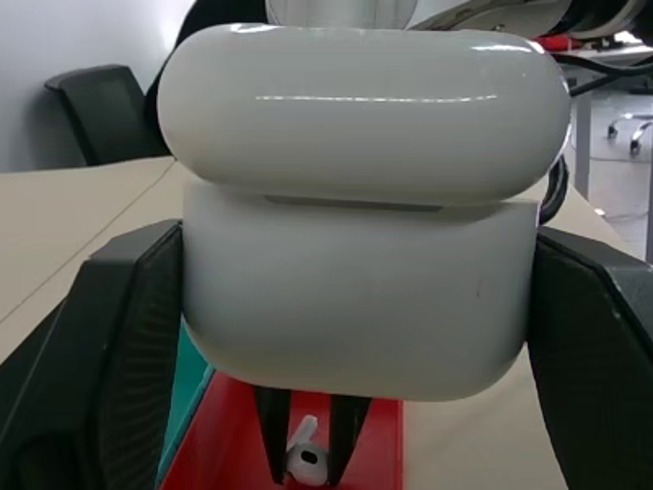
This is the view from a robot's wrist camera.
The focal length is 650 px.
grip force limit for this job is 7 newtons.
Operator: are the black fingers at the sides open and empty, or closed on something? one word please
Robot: closed
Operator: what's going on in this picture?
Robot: a glossy white case is held between two black gripper fingers above a light-coloured table, with a white earbud over a red tray below it.
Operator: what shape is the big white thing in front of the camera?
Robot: it's a chunky rounded rectangle with smooth, curved corners.
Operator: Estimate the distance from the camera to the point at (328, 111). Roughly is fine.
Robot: 0.08 metres.
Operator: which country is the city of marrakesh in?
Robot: marrakesh is in morocco.
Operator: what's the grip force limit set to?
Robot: the grip force limit is 7 newtons.
